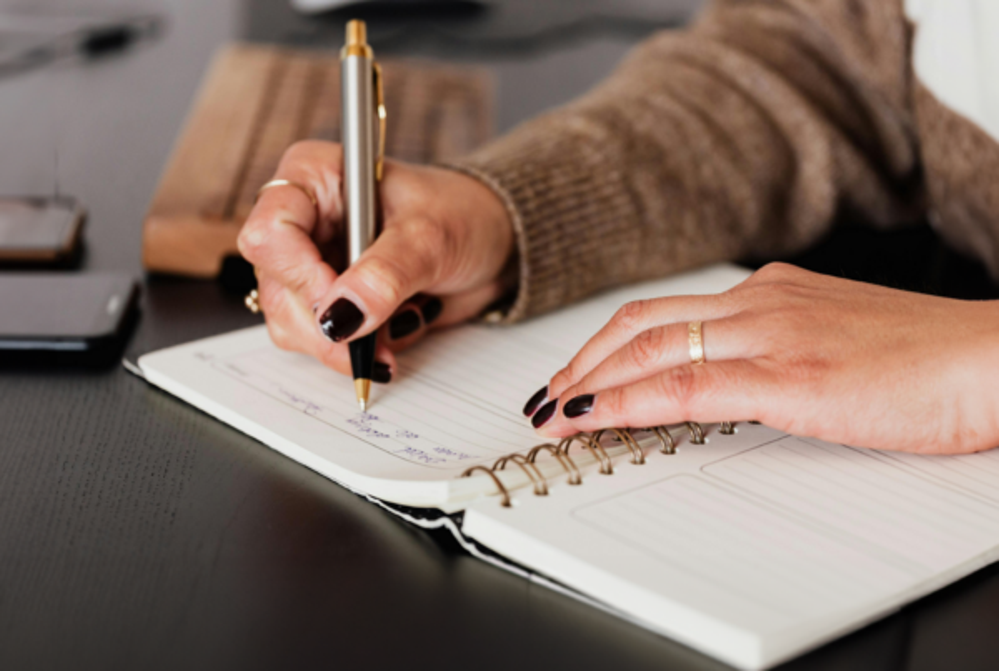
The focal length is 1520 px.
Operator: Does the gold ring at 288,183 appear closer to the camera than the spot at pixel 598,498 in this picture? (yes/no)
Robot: No.
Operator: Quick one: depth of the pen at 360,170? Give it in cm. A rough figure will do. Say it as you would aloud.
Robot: Fifty centimetres.
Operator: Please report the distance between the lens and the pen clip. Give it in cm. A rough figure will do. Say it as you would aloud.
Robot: Fifty-one centimetres.
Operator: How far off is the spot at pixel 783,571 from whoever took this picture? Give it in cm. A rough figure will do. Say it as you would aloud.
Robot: Thirty-nine centimetres.
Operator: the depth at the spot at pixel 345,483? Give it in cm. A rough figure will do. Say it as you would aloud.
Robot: Forty-four centimetres.
